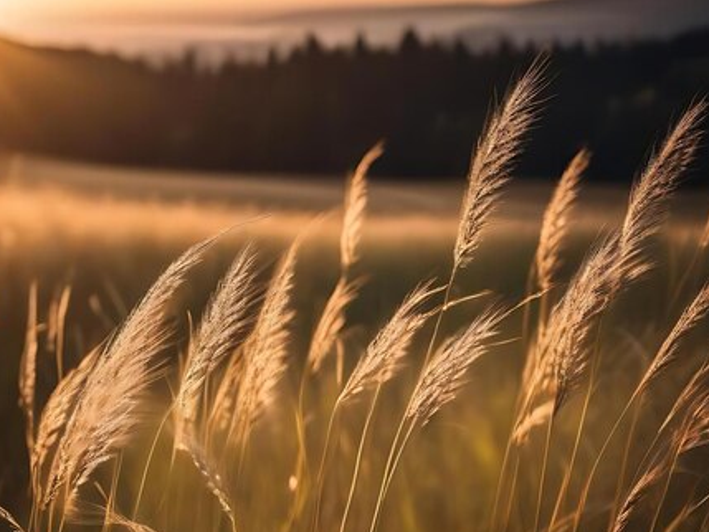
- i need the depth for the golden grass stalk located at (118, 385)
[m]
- 0.772 m
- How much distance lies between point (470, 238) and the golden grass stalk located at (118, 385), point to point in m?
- 0.220 m
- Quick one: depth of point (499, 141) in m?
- 0.881 m
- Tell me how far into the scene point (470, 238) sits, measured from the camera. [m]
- 0.875 m
